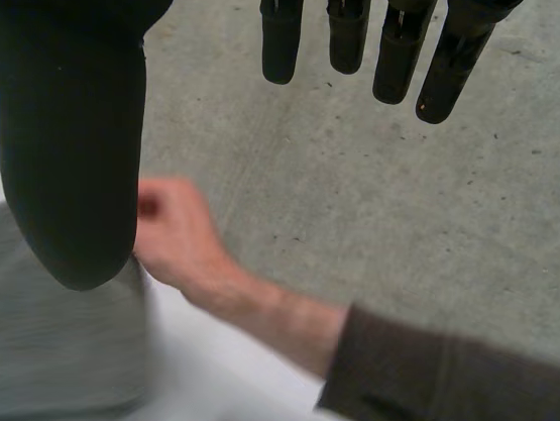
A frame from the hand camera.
In camera coordinates, pixel x=335, y=104 has a depth of 65.3 centimetres.
By my estimate, pixel x=460, y=284 is 61.8 centimetres from the camera.
Out of pixel x=530, y=282 and pixel x=189, y=3, closest to the camera is pixel x=530, y=282.
Between pixel x=156, y=252 and pixel x=358, y=210, the one lying at greater depth is pixel x=358, y=210.
Looking through the camera, pixel x=553, y=46 is about 56.1 centimetres away.
distance from pixel x=530, y=282 to pixel x=553, y=46 is roughly 33.8 centimetres
